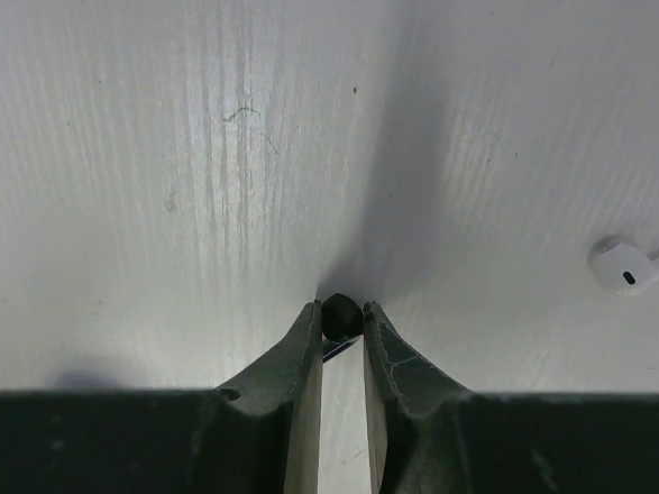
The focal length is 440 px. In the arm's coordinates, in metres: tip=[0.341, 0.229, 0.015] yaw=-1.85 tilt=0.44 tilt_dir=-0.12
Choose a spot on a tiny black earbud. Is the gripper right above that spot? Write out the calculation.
Tiny black earbud: at (341, 314)
Going straight down, the gripper lands at: (344, 311)
Error right in the image ≈ -0.001 m
Error up in the image ≈ -0.001 m
Image right, in the arm's axes = (cos(yaw), sin(yaw)) = (cos(-1.85), sin(-1.85)) = (-0.276, -0.961)
Image up, in the arm's axes = (-sin(yaw), cos(yaw)) = (0.961, -0.276)
Move = error right × image right + error up × image up = -0.001 × (-0.276, -0.961) + (-0.001) × (0.961, -0.276) = (-0.001, 0.001) m
New position = tip + move = (0.341, 0.229) + (-0.001, 0.001) = (0.340, 0.230) m
Distance to move = √((-0.001)² + 0.001²) = 0.001 m
Lined up (within 0.02 m)? 0.001 < 0.02, so yes
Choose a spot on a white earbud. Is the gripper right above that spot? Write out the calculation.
White earbud: at (627, 265)
Going straight down, the gripper lands at: (344, 311)
Error right in the image ≈ 0.086 m
Error up in the image ≈ 0.024 m
Image right, in the arm's axes = (cos(yaw), sin(yaw)) = (cos(-1.85), sin(-1.85)) = (-0.276, -0.961)
Image up, in the arm's axes = (-sin(yaw), cos(yaw)) = (0.961, -0.276)
Move = error right × image right + error up × image up = 0.086 × (-0.276, -0.961) + 0.024 × (0.961, -0.276) = (-0.001, -0.089) m
New position = tip + move = (0.341, 0.229) + (-0.001, -0.089) = (0.340, 0.140) m
Distance to move = √((-0.001)² + (-0.089)²) = 0.089 m
Lined up (within 0.02 m)? 0.089 ≥ 0.02, so no
